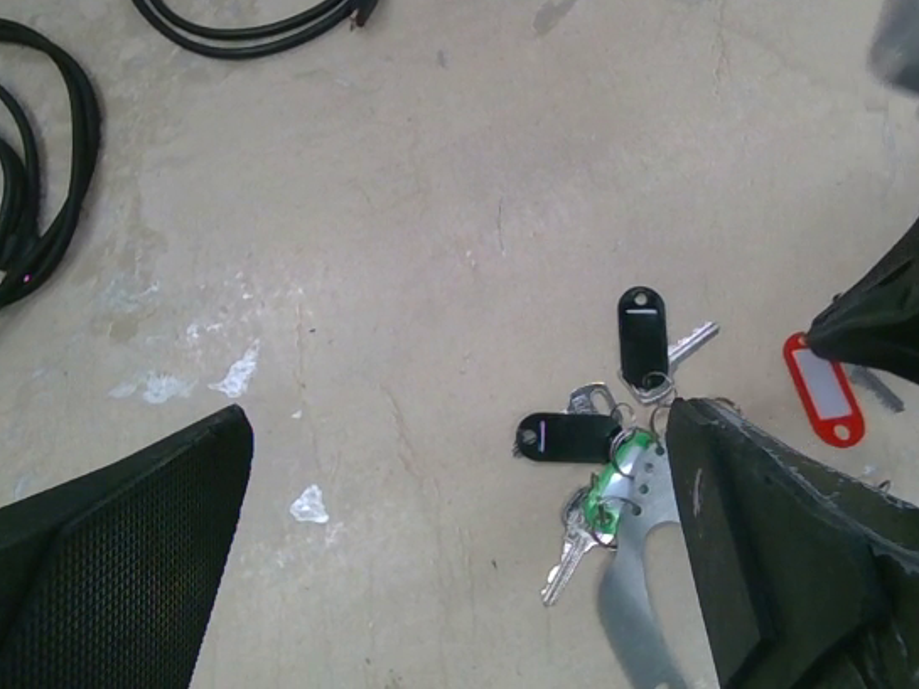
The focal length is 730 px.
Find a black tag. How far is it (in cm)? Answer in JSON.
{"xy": [558, 437], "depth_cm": 32.9}
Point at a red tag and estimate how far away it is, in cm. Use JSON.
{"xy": [822, 395], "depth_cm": 32.0}
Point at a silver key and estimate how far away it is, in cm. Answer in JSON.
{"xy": [579, 541], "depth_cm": 32.1}
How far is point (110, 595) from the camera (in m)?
0.091
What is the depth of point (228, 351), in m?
0.345
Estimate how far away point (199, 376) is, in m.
0.342
